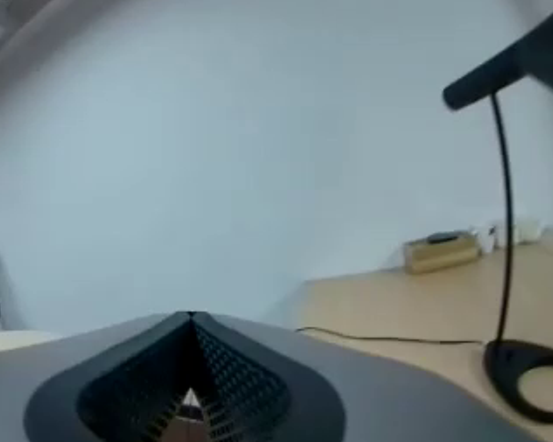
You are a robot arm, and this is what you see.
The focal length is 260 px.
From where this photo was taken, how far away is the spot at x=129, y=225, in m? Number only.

1.090

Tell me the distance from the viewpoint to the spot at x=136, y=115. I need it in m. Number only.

1.000

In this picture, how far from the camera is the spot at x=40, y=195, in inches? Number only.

44.8

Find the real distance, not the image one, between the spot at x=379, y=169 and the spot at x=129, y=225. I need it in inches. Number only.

42.5

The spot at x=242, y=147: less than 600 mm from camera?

No.

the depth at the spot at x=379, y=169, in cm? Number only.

94.5

